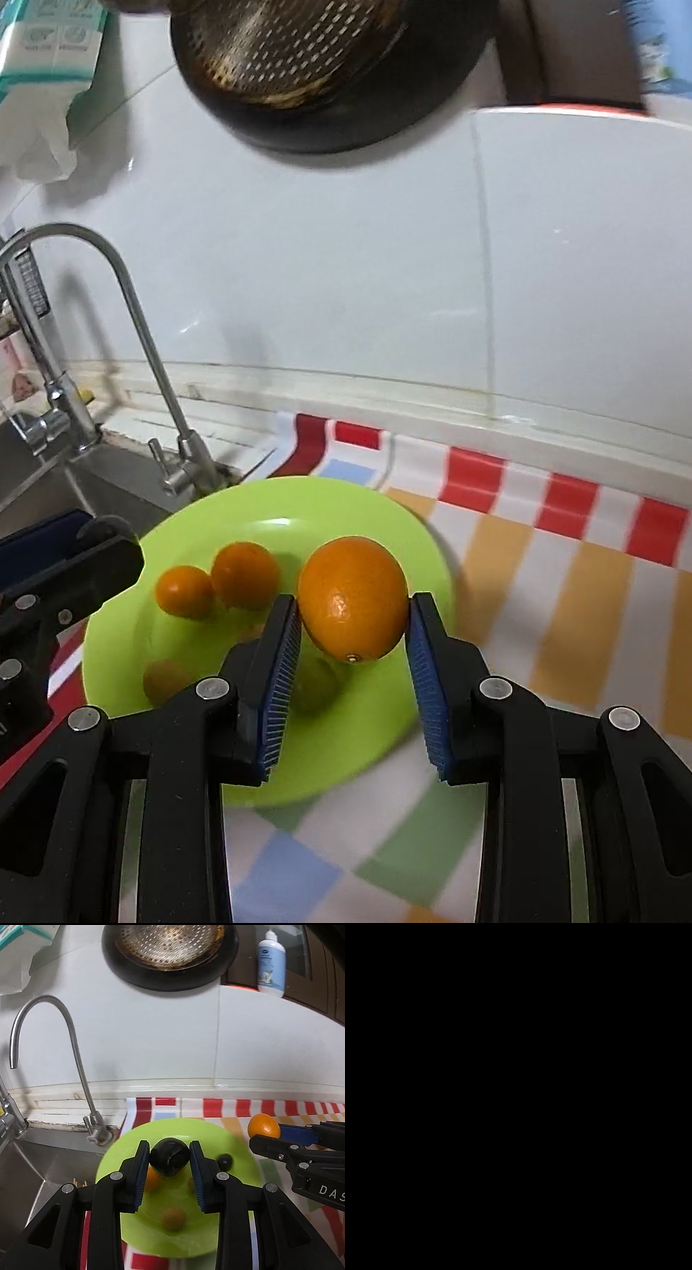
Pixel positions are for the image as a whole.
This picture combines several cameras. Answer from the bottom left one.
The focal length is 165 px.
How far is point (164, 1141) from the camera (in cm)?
12.1
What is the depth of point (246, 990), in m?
0.22
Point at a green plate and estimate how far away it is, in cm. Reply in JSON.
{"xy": [241, 1144], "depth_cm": 23.4}
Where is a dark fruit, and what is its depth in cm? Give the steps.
Pixel: (170, 1161)
Endpoints: (154, 1171), (184, 1141)
Size in pixels = √((184 − 154)² + (1171 − 1141)²) = 42 px
Real size ≈ 3.0 cm
Distance = focal length × real size / size in pixels = 165 × 3.0 / 42 = 11.8 cm
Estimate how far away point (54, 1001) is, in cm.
12.7
